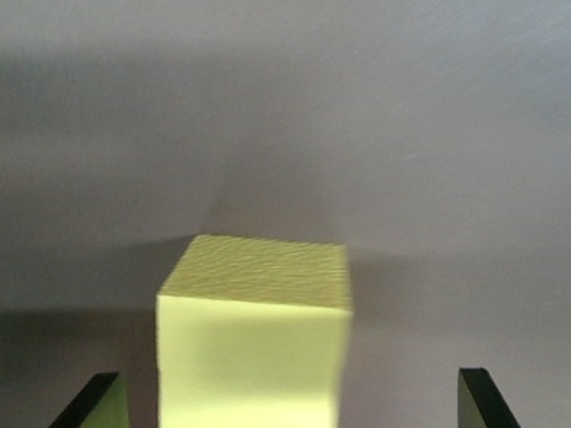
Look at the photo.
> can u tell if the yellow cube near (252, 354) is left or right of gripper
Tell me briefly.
Looks like left.
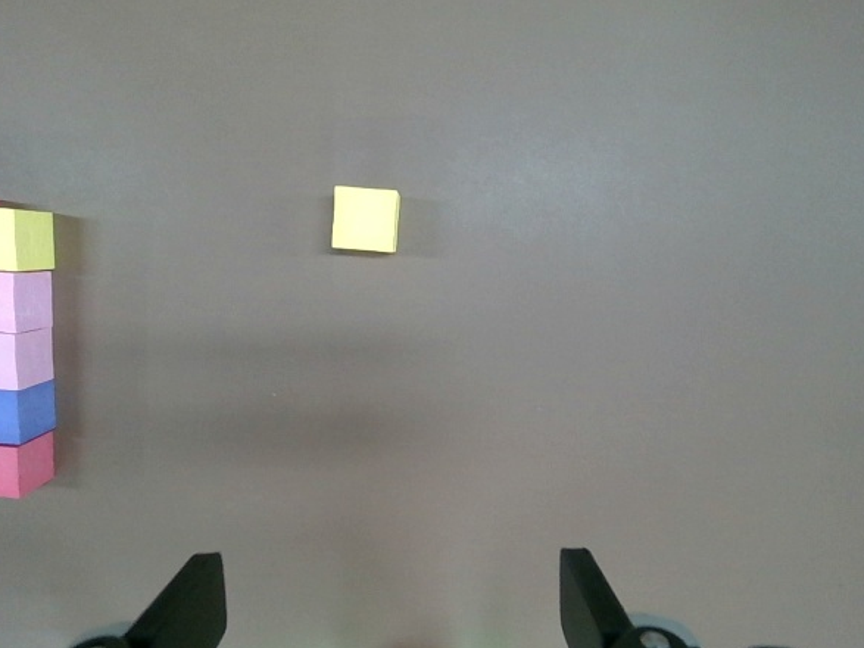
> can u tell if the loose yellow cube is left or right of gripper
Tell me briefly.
Looks like left.
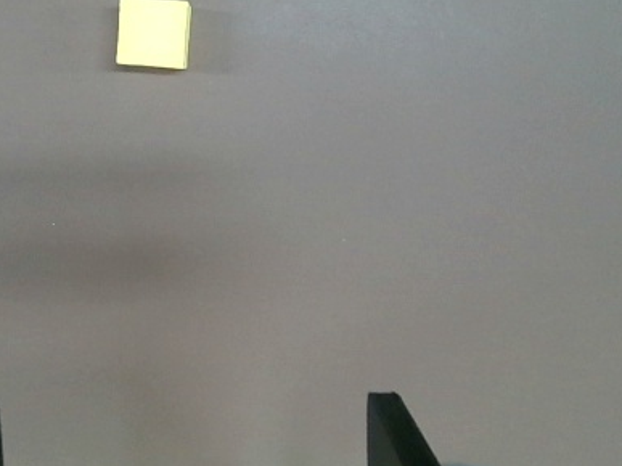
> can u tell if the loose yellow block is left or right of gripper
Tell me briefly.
Looks like left.
